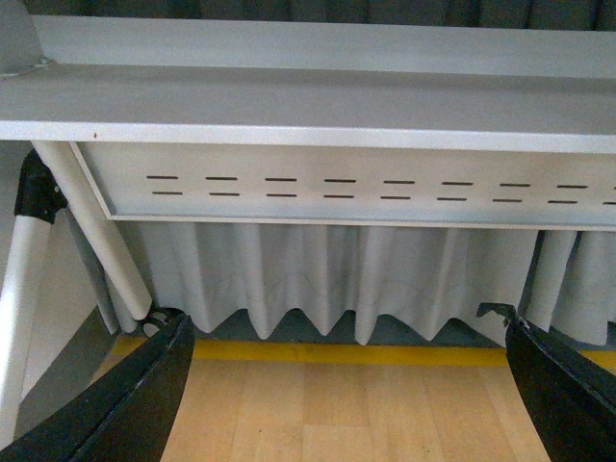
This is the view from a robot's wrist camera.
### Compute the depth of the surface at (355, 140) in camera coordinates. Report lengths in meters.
0.378 m

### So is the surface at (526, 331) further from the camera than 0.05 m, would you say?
yes

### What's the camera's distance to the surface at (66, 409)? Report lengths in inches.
2.7 in

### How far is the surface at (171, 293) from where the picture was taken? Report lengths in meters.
0.804 m

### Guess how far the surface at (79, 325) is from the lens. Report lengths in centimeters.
70.6 cm

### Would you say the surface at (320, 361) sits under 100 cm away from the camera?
yes

